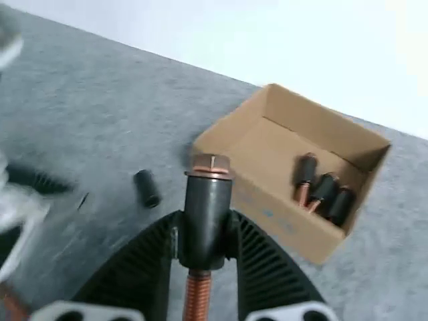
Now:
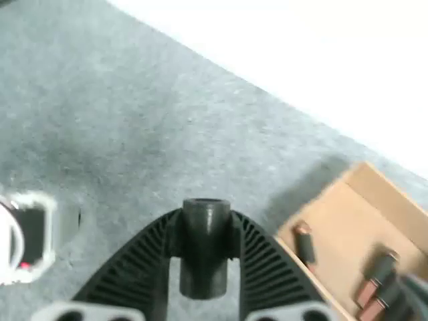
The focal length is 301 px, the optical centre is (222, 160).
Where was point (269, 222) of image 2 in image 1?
[192, 154]
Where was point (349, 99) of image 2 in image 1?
[251, 51]
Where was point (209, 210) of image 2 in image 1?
moved
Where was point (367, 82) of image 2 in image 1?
[260, 27]
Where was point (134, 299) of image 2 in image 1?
on the gripper
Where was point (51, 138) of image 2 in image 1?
out of view
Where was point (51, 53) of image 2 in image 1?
out of view
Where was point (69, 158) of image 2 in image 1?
out of view
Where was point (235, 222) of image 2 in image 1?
on the gripper
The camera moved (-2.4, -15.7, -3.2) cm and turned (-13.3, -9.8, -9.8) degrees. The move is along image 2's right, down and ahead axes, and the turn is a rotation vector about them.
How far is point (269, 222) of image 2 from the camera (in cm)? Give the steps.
Same point in image 1: (192, 154)
Lens distortion: small
With the camera's turn undone = (192, 154) rotated by (13.3, 9.8, 9.8) degrees = (251, 82)
Shift in y = 82 - 222 = -140 px
Pixels from centre = 82 - 160 = -78 px
Depth = (focal length * move down - pixels from centre * move ahead) / shift = (301 * (-15.7) - (-78) * (-3.2)) / (-140) = (-4725.7 - 249.6) / (-140) = -4975.3 / (-140) = 35.5 cm
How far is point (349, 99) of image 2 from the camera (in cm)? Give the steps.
Same point in image 1: (251, 51)
Lens distortion: small
With the camera's turn undone = (251, 51) rotated by (13.3, 9.8, 9.8) degrees = (340, -31)
Shift in y = -31 - 99 = -130 px
Pixels from centre = -31 - 160 = -191 px
Depth = (focal length * move down - pixels from centre * move ahead) / shift = (301 * (-15.7) - (-191) * (-3.2)) / (-130) = (-4725.7 - 611.2) / (-130) = -5336.9 / (-130) = 41.1 cm
